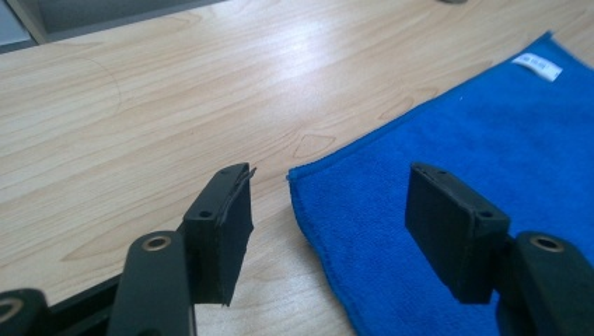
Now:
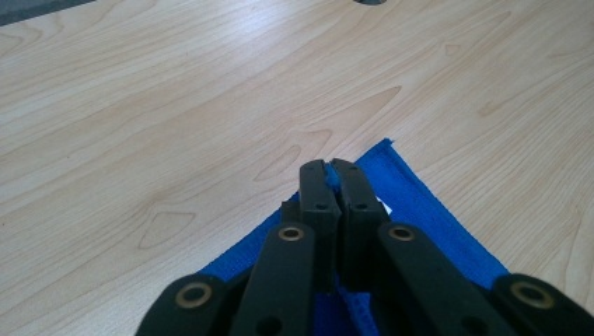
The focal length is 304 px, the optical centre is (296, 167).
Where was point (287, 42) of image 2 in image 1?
[389, 28]
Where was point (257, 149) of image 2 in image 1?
[377, 97]
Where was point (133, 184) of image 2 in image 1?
[283, 114]
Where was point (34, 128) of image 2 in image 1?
[204, 75]
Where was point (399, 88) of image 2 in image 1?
[491, 62]
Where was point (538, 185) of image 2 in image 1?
out of view
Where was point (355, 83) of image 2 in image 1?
[451, 57]
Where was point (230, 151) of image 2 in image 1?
[356, 98]
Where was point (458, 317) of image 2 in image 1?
on the gripper
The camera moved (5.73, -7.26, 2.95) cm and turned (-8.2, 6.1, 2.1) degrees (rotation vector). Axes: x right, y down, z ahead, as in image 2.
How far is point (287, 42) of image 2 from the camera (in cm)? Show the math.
Match in image 1: (389, 28)
Lens distortion: small
Without the rotation = (389, 28) rotated by (8.2, -6.1, -2.1) degrees = (354, -27)
Shift in y = -27 - 42 = -69 px
Pixels from centre = -27 - 167 = -194 px
Depth = (focal length · move down - pixels from centre · move ahead) / shift = (304 · (-7.26) - (-194) · 2.95) / (-69) = (-2207.04 - (-572.3)) / (-69) = -1634.74 / (-69) = 23.7 cm
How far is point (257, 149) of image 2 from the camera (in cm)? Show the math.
Match in image 1: (377, 97)
Lens distortion: small
Without the rotation = (377, 97) rotated by (8.2, -6.1, -2.1) degrees = (342, 49)
Shift in y = 49 - 149 = -100 px
Pixels from centre = 49 - 167 = -118 px
Depth = (focal length · move down - pixels from centre · move ahead) / shift = (304 · (-7.26) - (-118) · 2.95) / (-100) = (-2207.04 - (-348.1)) / (-100) = -1858.94 / (-100) = 18.6 cm
